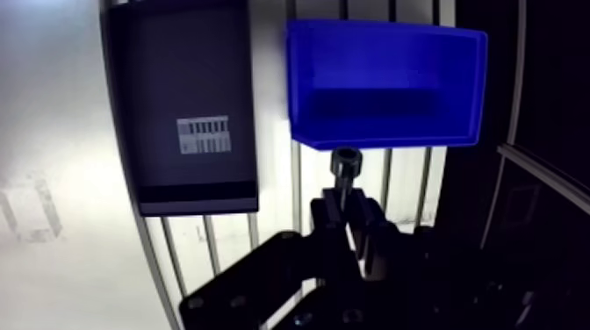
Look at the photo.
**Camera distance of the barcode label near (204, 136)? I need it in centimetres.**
Around 32.1 cm.

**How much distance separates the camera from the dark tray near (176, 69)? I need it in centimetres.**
29.4 cm.

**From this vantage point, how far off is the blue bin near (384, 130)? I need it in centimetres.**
That's 28.9 cm.

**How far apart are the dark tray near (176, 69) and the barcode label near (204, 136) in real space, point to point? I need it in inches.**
It comes to 2.8 in.

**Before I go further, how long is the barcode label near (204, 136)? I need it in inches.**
Around 2.0 in long.

